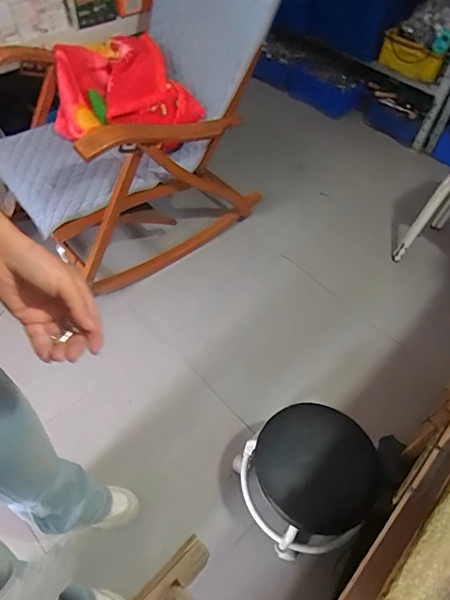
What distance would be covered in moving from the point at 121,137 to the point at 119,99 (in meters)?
0.374

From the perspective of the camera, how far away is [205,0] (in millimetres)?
1377

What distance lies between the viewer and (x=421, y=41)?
1914 millimetres

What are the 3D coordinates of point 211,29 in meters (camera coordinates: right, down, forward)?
(-0.043, -0.865, 1.391)

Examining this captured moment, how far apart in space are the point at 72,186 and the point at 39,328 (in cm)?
102.3

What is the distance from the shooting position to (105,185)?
4.255 ft

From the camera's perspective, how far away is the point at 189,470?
4.114 ft

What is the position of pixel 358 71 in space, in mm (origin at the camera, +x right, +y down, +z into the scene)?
(672, -1148, 2183)

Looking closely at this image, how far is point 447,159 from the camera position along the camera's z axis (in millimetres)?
2130

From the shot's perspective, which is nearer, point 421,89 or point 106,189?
point 106,189

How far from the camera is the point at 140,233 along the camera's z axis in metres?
1.778

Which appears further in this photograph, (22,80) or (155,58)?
(22,80)

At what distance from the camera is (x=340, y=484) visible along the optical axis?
101.0 centimetres

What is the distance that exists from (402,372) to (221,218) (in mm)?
888

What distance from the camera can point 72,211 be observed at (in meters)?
1.270

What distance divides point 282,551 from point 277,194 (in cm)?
146.1

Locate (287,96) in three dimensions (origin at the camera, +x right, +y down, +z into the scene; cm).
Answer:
(33.3, -107.8, 230.7)

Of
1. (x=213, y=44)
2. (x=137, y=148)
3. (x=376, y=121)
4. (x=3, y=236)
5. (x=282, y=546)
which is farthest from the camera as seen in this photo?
(x=376, y=121)

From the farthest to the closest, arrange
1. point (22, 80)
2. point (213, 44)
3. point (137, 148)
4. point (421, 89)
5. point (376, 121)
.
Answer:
point (376, 121)
point (421, 89)
point (22, 80)
point (213, 44)
point (137, 148)

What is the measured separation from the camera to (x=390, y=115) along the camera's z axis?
2.183 meters

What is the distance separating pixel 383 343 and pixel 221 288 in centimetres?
62.2

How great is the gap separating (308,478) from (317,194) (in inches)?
52.34

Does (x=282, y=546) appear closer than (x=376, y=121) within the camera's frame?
Yes
